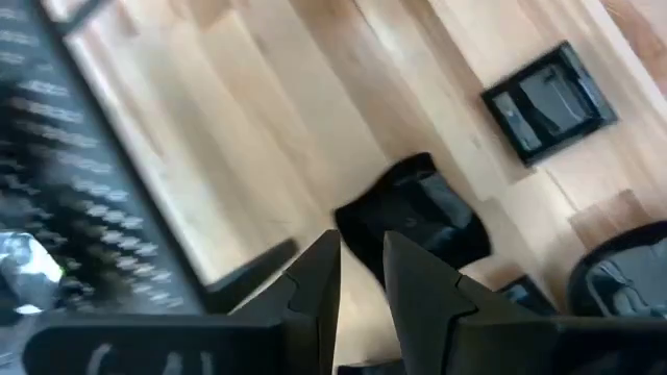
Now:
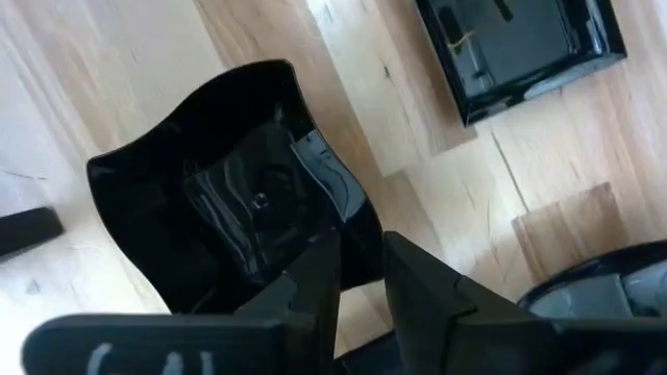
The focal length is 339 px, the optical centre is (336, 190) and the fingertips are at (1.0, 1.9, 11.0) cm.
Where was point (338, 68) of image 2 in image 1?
[447, 145]
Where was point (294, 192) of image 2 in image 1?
[431, 215]
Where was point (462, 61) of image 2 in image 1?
[519, 132]
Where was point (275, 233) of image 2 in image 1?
[422, 239]
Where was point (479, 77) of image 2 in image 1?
[531, 139]
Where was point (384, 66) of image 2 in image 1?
[473, 140]
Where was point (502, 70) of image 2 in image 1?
[544, 133]
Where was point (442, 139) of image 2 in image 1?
[514, 175]
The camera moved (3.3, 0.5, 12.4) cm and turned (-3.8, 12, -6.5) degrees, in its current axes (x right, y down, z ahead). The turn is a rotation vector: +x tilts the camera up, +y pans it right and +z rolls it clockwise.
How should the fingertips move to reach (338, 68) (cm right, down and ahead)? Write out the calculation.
Same point in image 1: (447, 145)
Lens distortion: small
Corrected for the turn = (447, 145) rotated by (3.8, -12, 6.5) degrees = (379, 133)
Parallax in y = 133 - 68 = 65 px
Pixels from centre = 133 - 190 = -57 px
Depth = (focal length × move down - pixels from centre × move ahead) / parallax = (339 × 0.5 - (-57) × 12.4) / 65 = (169.5 - (-706.8)) / 65 = 876.3 / 65 = 13.5 cm
Right of the camera = (x - centre x) × depth / focal length = (338 - 336) × 13.5 / 339 = 0.1 cm
Down from the camera = (y - centre y) × depth / focal length = (68 - 190) × 13.5 / 339 = -4.9 cm
Offset = (right, down, depth) - fingertips = (0.1, -4.9, 13.5) - (1.0, 1.9, 11.0) = (-0.9, -6.8, 2.5) cm
If I closed now, would that point be between the fingertips? no
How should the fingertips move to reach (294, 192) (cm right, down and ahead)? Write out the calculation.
Same point in image 1: (431, 215)
Lens distortion: small
Corrected for the turn = (431, 215) rotated by (3.8, -12, 6.5) degrees = (356, 198)
Parallax in x = 356 - 294 = 62 px
Pixels from centre = 356 - 336 = 20 px
Depth = (focal length × move right - pixels from centre × move ahead) / parallax = (339 × 3.3 - 20 × 12.4) / 62 = (1118.7 - 248) / 62 = 870.7 / 62 = 14.0 cm
Right of the camera = (x - centre x) × depth / focal length = (294 - 336) × 14.0 / 339 = -1.7 cm
Down from the camera = (y - centre y) × depth / focal length = (192 - 190) × 14.0 / 339 = 0.1 cm
Offset = (right, down, depth) - fingertips = (-1.7, 0.1, 14.0) - (1.0, 1.9, 11.0) = (-2.7, -1.8, 3.0) cm
If I closed now, would that point be between the fingertips? no
